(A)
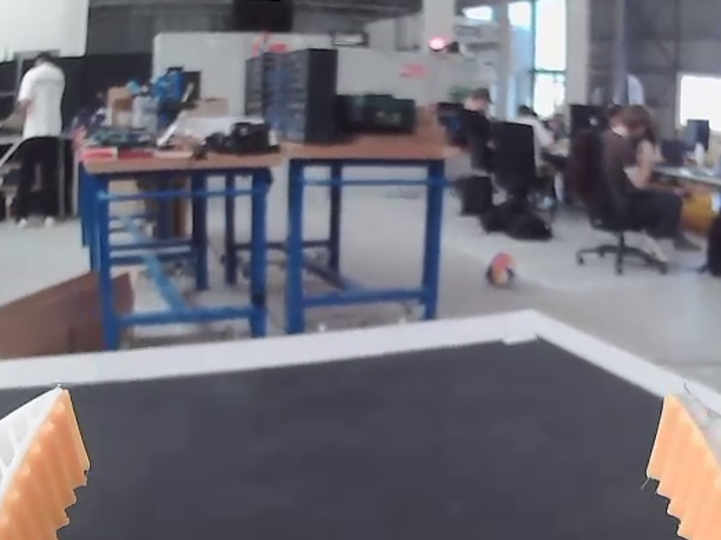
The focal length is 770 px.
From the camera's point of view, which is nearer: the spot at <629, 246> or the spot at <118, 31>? I'd say the spot at <629, 246>.
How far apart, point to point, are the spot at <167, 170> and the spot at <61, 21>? roughly 4.81 m
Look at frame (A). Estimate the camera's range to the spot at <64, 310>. About 2.72 m from the camera.
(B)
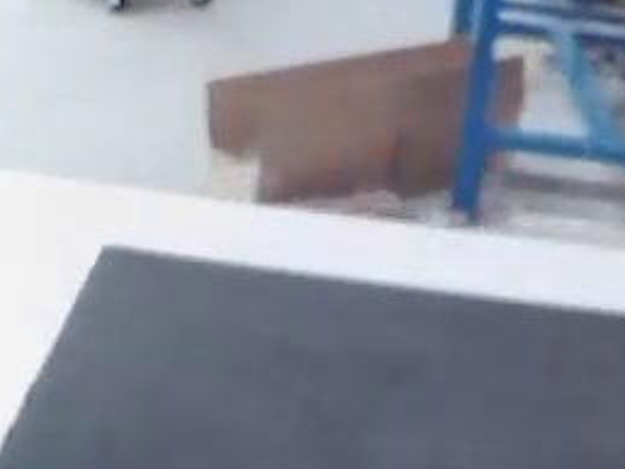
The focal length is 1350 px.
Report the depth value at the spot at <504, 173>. It's roughly 3.13 m from the lens.
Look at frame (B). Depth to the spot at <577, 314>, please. It's roughly 0.97 m from the lens.
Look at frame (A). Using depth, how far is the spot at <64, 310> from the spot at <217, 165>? Roughly 0.81 m.
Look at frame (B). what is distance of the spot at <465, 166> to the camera Looks like 2.92 m.
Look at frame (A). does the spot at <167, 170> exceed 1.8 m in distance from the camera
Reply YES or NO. YES
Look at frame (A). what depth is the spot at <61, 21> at It's about 6.52 m away.
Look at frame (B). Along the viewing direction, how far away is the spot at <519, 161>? That's 3.23 m.
